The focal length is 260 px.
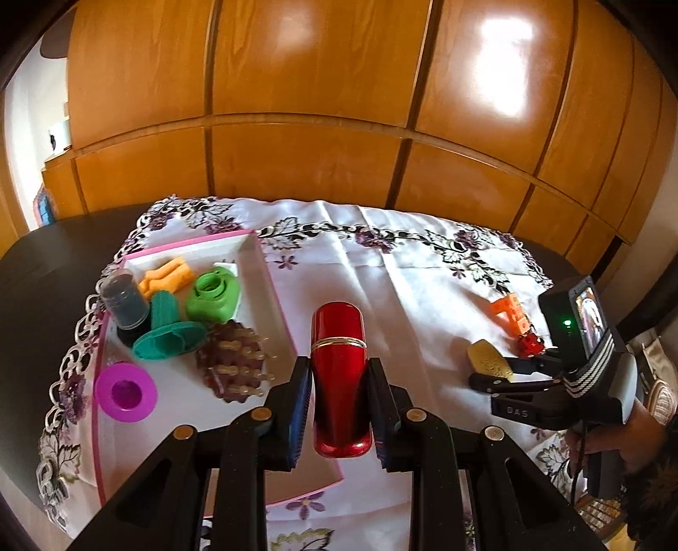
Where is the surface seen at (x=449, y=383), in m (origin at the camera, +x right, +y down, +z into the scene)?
(0.117, 0.091, 0.242)

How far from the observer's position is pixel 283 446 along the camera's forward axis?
2.57 inches

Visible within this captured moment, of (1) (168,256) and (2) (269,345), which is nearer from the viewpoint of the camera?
(2) (269,345)

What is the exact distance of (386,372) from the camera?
9.54 inches

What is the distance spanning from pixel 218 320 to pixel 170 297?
60 mm

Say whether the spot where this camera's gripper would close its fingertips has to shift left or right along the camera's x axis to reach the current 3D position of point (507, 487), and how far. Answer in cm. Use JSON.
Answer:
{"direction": "right", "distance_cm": 4.3}

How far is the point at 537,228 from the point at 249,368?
84.7cm

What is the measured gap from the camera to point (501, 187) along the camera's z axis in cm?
51.8

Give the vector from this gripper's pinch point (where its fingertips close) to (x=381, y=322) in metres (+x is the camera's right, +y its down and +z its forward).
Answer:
(0.049, -0.005, 0.156)

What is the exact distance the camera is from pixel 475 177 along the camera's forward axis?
1.638ft

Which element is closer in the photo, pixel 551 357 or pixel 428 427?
pixel 428 427

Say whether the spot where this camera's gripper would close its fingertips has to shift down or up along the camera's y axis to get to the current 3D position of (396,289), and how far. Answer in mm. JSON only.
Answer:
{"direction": "up", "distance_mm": 43}

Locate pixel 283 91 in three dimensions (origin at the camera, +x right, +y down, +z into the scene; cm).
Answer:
(-9.4, -36.0, 34.7)

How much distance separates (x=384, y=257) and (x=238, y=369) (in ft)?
0.883

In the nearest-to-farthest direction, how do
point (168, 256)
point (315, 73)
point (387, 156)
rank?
point (168, 256) < point (315, 73) < point (387, 156)

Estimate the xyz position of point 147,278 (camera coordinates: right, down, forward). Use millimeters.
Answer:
(-212, -20, 235)

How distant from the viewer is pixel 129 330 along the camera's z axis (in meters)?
0.197

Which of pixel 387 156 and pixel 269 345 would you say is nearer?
pixel 269 345

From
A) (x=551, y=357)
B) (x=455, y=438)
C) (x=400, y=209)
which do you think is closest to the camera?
(x=455, y=438)

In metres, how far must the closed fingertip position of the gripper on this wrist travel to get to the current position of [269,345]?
0.126

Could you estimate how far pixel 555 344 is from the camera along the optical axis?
0.453 feet

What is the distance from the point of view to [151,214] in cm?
37.6

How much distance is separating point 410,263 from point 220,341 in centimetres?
29.6

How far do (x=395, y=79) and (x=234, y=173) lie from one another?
1.190 feet

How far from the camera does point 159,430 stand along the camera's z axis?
0.521 feet

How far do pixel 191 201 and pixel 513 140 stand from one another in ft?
2.364

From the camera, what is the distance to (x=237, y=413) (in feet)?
0.616
